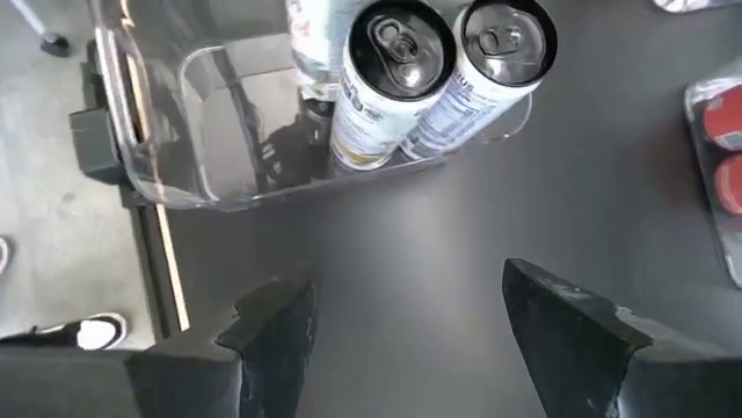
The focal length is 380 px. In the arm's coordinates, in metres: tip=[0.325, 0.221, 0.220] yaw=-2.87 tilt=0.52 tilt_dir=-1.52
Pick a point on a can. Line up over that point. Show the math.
Can: at (400, 44)
Going straight down, the gripper lands at: (358, 271)
Error right in the image ≈ 0.009 m
Error up in the image ≈ 0.113 m
Image right, in the arm's axes = (cos(yaw), sin(yaw)) = (cos(-2.87), sin(-2.87)) = (-0.963, -0.268)
Image up, in the arm's axes = (-sin(yaw), cos(yaw)) = (0.268, -0.963)
Move = error right × image right + error up × image up = 0.009 × (-0.963, -0.268) + 0.113 × (0.268, -0.963) = (0.022, -0.111) m
New position = tip + move = (0.325, 0.221) + (0.022, -0.111) = (0.347, 0.110) m
Length of the move = √(0.022² + (-0.111)²) = 0.113 m
Lined up to begin with (within 0.02 m)? 0.113 ≥ 0.02, so no
